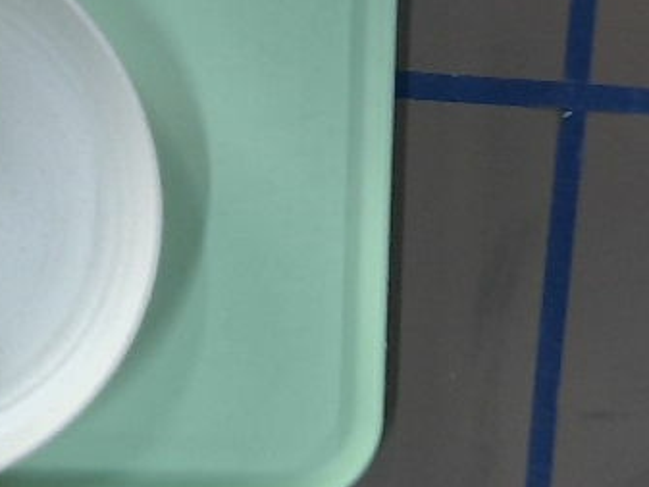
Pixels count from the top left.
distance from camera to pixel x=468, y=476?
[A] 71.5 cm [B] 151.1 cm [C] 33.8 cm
[C] 33.8 cm
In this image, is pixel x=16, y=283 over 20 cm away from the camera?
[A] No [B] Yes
[B] Yes
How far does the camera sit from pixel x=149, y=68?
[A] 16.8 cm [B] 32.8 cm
[B] 32.8 cm
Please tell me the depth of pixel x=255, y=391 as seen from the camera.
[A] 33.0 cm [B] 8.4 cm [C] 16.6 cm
[A] 33.0 cm
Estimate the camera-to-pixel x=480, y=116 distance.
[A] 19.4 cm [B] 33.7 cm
[B] 33.7 cm
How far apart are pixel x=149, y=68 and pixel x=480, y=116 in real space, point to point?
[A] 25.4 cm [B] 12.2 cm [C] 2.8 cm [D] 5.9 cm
[B] 12.2 cm
